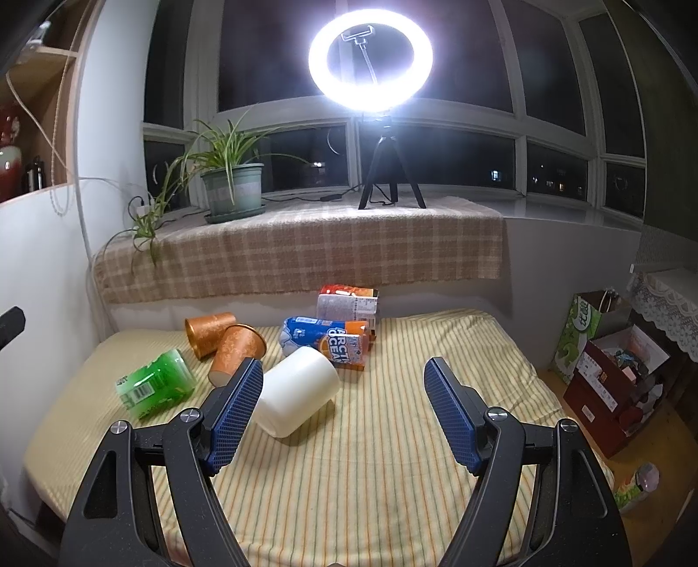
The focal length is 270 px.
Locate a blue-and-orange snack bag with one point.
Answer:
[326, 338]

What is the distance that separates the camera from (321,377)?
0.278m

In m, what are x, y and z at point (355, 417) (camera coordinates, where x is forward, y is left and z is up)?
(0.289, -0.013, -0.148)

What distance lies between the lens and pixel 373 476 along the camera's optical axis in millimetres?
213

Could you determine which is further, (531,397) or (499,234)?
(499,234)

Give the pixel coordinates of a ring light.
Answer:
(371, 60)

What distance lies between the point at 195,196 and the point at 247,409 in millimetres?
1221

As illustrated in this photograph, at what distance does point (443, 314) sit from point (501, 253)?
167 mm

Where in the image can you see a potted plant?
(234, 186)

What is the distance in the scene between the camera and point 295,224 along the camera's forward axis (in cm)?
43.5

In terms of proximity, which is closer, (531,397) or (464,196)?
(531,397)

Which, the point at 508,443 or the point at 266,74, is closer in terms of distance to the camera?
the point at 508,443

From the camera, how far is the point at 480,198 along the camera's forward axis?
3.583ft

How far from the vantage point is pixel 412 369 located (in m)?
0.353

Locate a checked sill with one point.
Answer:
(305,244)

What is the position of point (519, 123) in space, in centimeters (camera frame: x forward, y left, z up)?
(95.1, -89.3, 84.8)

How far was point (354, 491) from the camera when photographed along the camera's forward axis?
0.199 metres

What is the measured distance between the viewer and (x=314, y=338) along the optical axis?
1.174 feet

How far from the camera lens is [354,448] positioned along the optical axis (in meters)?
0.247

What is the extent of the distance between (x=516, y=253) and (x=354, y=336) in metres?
0.383

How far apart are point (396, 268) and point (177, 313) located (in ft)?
1.517

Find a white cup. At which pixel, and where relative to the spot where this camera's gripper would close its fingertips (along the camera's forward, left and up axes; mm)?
[298,393], offset (127, 48, -69)

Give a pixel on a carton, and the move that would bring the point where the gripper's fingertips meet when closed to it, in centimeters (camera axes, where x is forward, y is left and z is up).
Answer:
[350,300], offset (28.0, -0.8, 2.0)
